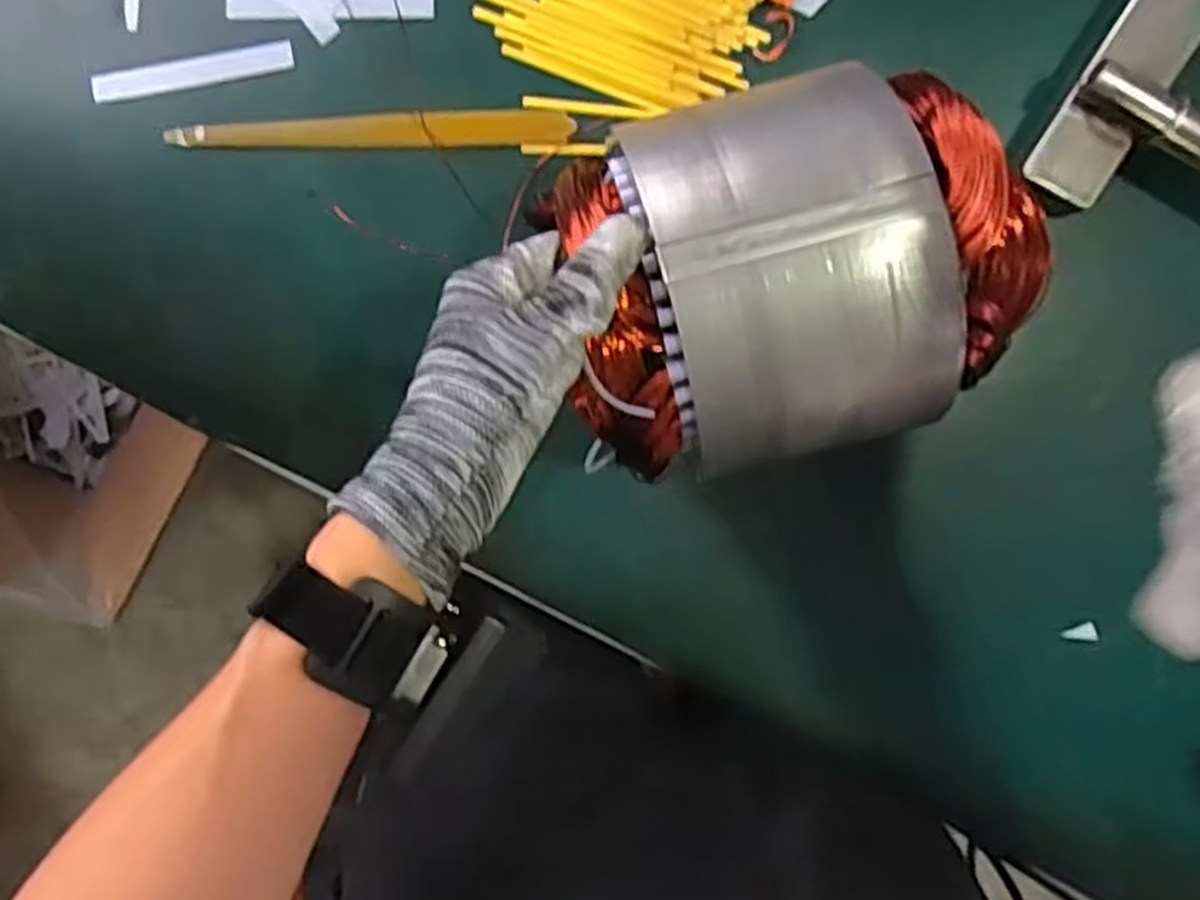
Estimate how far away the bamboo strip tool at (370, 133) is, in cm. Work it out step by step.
Edges: (164, 133), (576, 127)
True size across the view ≈ 22.2 cm
Apparent size = √((576 − 164)² + (133 − 127)²) = 412 px
Focal length ≈ 910 px
Depth = focal length × true size / apparent size = 910 × 22.2 / 412 = 49.0 cm
